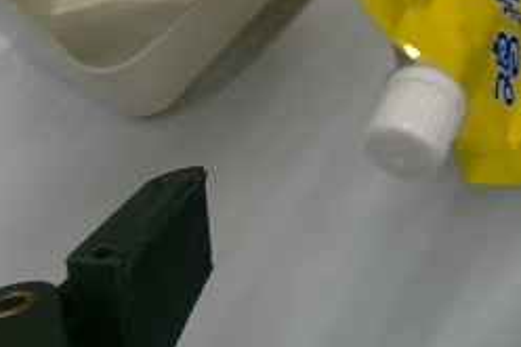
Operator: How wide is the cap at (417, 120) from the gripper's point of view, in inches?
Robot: 0.8 in
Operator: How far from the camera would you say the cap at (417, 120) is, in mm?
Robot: The cap at (417, 120) sits about 101 mm away.
